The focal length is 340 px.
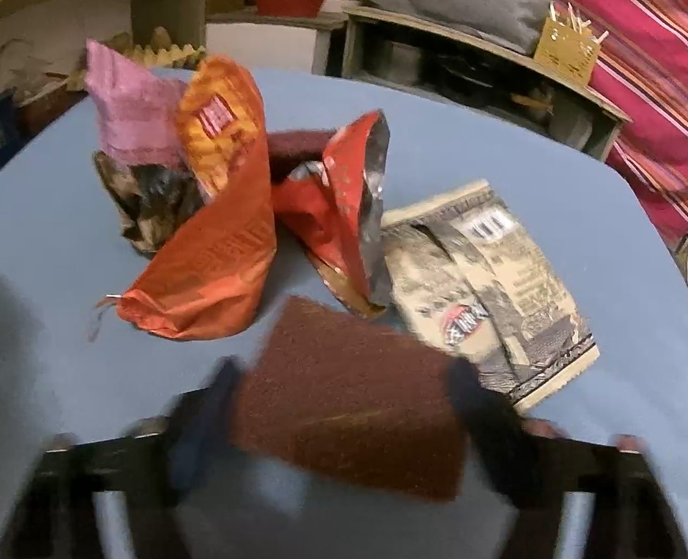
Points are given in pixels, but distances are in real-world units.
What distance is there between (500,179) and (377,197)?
7.22 inches

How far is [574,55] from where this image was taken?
54.1 cm

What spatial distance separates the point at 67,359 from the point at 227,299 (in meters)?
0.084

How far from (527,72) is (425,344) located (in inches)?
38.55

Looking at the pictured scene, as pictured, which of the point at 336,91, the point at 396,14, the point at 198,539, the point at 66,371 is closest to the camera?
the point at 198,539

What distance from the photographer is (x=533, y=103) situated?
0.742 meters

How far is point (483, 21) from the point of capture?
0.618 meters

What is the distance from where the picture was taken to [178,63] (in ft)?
1.942

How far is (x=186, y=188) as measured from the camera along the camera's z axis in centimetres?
13.4

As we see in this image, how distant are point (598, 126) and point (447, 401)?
0.949 meters

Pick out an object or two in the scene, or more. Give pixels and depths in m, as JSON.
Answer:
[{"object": "orange bag", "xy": [220, 232], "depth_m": 0.114}, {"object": "red foil wrapper", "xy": [341, 199], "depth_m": 0.109}, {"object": "purple wrapper", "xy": [127, 107], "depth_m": 0.090}, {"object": "beige printed packet", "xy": [495, 287], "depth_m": 0.141}]

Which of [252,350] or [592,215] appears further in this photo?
[592,215]

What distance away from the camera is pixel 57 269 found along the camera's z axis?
13.8cm

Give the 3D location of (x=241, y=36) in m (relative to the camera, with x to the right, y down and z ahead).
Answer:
(-0.247, -0.589, 0.639)

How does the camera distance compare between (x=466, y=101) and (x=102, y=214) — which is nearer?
(x=102, y=214)

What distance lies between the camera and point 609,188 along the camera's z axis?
0.293 meters

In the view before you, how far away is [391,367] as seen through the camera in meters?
0.113

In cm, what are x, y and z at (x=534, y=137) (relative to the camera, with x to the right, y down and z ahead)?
(22.3, -16.5, 32.6)
